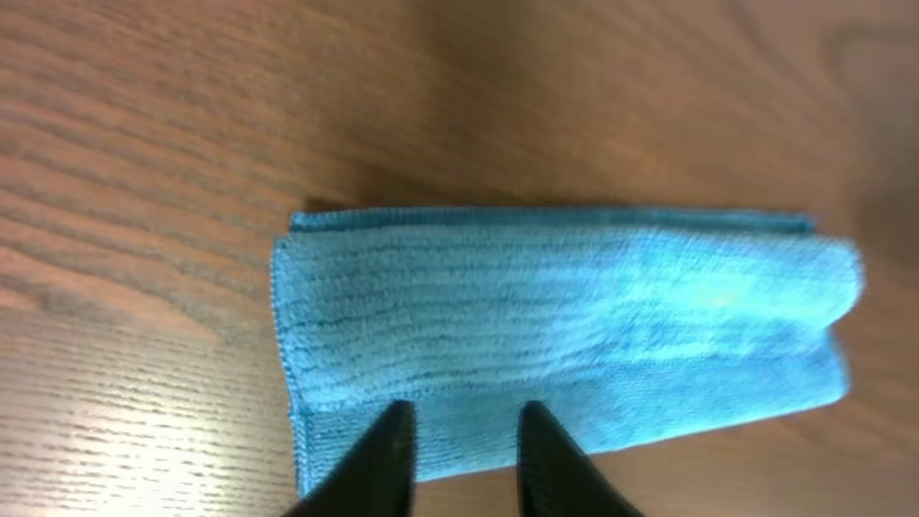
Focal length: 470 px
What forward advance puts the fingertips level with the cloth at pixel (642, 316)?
5.0 inches.
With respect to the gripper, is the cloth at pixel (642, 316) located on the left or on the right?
Right.
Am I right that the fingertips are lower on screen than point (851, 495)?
No.
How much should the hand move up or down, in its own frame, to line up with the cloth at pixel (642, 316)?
Down: 2.2 inches.
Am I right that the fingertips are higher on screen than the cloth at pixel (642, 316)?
No.
